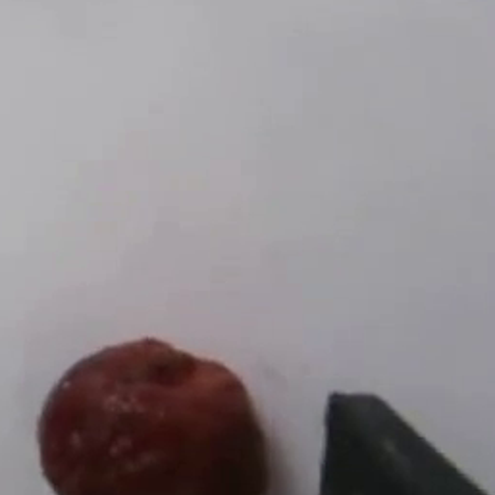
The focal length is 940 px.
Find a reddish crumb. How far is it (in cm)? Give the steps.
Position in the image: (155, 453)
Endpoints: (47, 479), (259, 426)
Size in pixels = sqrt((259 - 47)^2 + (479 - 426)^2) = 219 px
Actual size ≈ 2.8 cm
Depth = focal length * actual size / size in pixels = 940 * 2.8 / 219 = 12.0 cm
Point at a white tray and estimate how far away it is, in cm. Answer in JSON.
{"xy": [364, 89], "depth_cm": 12.1}
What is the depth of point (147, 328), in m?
0.13
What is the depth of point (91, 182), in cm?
13.3
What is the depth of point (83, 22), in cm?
13.0
